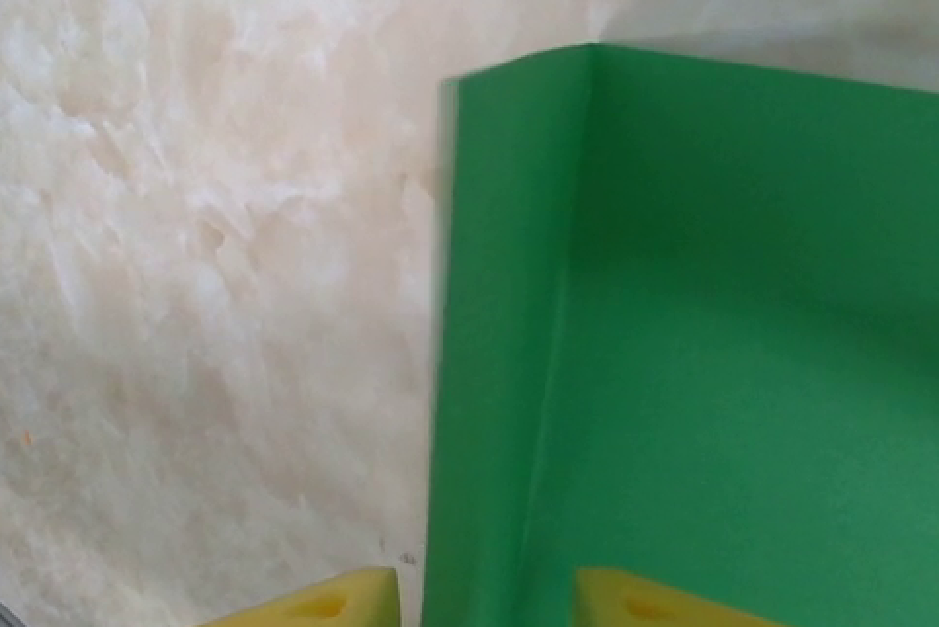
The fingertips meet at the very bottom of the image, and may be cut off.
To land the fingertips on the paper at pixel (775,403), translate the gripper 47 millimeters to the right, 6 millimeters up and 36 millimeters forward.
